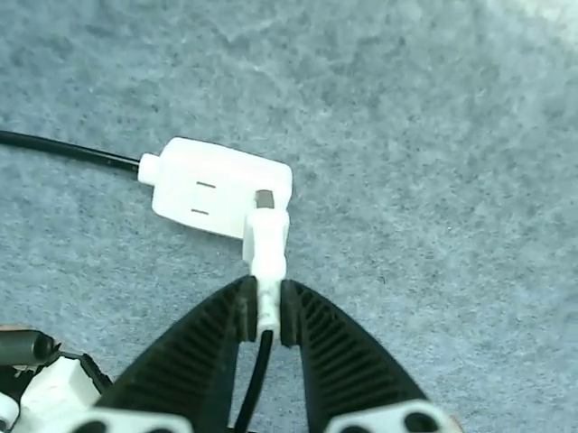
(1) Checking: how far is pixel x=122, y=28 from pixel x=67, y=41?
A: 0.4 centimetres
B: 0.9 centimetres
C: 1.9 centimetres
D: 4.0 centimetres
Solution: C
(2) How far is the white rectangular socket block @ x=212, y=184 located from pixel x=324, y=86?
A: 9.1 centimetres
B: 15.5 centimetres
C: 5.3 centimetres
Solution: C
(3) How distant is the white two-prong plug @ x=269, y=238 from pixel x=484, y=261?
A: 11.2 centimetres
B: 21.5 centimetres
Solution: A
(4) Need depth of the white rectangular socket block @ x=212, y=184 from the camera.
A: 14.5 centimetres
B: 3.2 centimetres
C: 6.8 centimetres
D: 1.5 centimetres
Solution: A
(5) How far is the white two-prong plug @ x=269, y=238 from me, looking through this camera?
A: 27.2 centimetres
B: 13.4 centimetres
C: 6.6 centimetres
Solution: B
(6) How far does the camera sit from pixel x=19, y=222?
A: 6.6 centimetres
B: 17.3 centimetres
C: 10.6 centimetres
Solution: B
